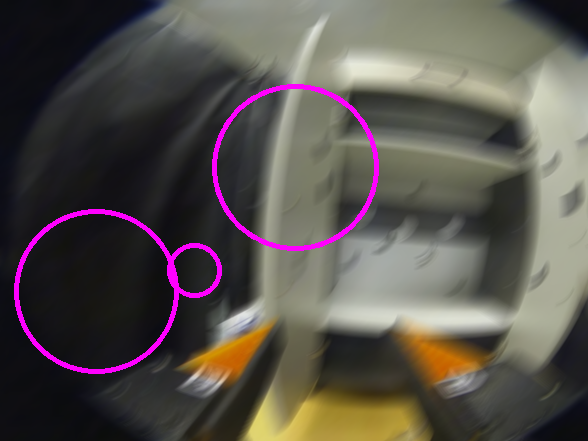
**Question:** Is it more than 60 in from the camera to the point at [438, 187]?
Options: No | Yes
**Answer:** No

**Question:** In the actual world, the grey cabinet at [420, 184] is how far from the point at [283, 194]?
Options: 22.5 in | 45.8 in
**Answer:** 22.5 in

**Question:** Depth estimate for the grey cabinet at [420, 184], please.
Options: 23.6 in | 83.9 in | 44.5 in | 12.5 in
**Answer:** 23.6 in

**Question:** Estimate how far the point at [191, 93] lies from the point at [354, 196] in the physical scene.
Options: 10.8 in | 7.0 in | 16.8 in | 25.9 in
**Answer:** 25.9 in

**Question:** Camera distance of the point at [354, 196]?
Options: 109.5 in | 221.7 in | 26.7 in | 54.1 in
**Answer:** 26.7 in

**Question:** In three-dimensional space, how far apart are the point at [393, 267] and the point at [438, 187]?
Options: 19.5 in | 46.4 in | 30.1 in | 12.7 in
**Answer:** 12.7 in

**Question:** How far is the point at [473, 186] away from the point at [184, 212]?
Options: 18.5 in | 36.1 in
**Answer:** 36.1 in

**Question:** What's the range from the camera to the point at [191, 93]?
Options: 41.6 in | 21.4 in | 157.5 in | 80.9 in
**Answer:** 21.4 in

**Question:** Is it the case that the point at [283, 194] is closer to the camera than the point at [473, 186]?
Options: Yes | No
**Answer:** Yes

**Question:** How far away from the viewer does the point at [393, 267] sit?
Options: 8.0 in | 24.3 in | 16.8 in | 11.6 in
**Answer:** 24.3 in

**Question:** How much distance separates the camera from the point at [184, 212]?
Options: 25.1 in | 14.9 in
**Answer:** 25.1 in

